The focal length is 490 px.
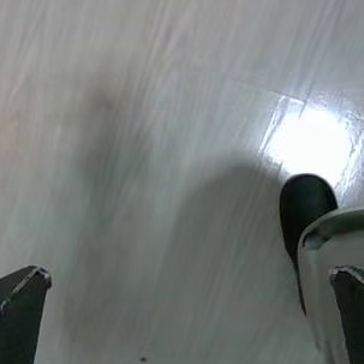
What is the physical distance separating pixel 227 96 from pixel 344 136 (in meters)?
0.152

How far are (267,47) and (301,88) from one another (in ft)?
0.216

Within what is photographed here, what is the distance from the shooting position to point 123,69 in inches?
25.41

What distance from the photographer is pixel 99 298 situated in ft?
2.158

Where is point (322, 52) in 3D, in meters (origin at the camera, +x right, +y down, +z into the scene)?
(0.172, -0.159, 0.614)

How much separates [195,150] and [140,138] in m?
0.074

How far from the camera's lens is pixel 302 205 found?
23.55 inches

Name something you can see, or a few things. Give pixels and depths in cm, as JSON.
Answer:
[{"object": "pale wood-look floor", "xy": [11, 99], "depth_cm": 66.9}]

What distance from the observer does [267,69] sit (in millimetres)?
621

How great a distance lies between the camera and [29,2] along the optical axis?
66.8 centimetres

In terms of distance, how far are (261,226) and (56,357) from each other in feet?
1.114

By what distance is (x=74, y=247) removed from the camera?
0.657m

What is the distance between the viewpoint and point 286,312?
634 millimetres

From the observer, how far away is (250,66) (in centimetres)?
62.3

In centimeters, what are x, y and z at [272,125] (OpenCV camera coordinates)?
(11.3, -7.1, 62.6)
